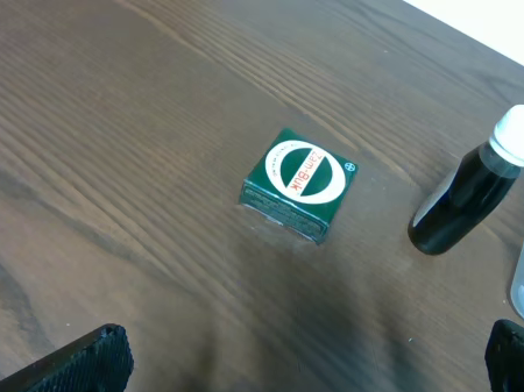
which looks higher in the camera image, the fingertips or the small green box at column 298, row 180 In the camera image, the small green box at column 298, row 180 appears higher than the fingertips.
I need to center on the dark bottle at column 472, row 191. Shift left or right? Right, no doubt.
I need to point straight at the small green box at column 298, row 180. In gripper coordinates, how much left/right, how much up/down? Shift 1 millimetre to the left and 21 millimetres down.
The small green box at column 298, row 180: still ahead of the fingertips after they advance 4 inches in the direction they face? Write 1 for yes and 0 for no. 1
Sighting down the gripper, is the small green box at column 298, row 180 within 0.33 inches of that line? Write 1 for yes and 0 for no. 0
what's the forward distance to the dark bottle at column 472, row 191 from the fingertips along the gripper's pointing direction Approx. 142 millimetres.
